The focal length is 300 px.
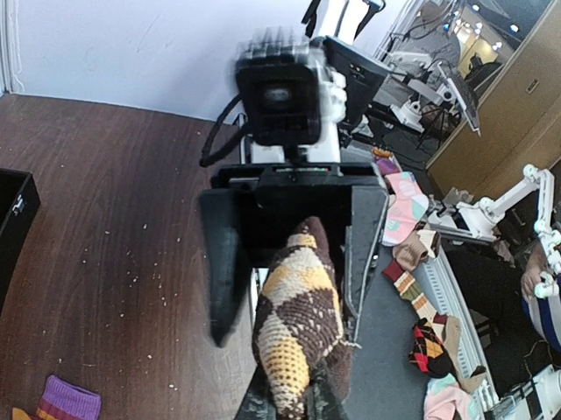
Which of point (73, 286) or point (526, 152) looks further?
point (526, 152)

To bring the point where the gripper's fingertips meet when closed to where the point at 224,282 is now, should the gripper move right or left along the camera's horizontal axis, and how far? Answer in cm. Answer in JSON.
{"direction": "left", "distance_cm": 3.2}

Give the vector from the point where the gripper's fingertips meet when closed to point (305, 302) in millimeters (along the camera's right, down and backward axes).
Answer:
(5, -25, -3)

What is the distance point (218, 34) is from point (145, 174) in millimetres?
391

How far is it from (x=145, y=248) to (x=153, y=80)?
501 mm

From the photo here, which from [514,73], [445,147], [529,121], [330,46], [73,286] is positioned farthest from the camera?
[445,147]

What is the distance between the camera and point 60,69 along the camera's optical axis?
57.7 centimetres

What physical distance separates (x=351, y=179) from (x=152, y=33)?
2.338 feet

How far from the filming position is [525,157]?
70.50 inches

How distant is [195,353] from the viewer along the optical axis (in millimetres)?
380

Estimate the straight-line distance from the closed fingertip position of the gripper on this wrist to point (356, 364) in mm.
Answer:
430

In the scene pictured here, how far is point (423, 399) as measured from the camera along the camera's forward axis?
0.451m

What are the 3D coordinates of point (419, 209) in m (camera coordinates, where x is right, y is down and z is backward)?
(0.346, -0.025, -0.726)

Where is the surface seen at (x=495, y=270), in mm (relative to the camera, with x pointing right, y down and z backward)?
(756, 188, -883)

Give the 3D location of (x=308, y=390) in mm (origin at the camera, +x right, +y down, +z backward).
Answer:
(6, 48, -73)

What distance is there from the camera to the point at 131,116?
2.070 ft

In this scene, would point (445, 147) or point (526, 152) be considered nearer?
point (526, 152)

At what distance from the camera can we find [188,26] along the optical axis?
1.924 feet

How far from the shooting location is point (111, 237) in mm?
432

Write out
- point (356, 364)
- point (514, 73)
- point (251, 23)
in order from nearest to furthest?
1. point (356, 364)
2. point (251, 23)
3. point (514, 73)

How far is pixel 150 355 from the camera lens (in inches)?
13.74

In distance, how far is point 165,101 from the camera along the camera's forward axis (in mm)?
740

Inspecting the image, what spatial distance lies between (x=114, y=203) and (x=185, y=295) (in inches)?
8.60

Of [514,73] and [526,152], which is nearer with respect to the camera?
[526,152]

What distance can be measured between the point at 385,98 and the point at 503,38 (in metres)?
2.865

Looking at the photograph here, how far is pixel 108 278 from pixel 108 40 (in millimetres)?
601

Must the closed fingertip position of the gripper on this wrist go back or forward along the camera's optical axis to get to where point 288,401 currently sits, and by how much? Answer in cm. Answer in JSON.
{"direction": "back", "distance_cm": 2.6}
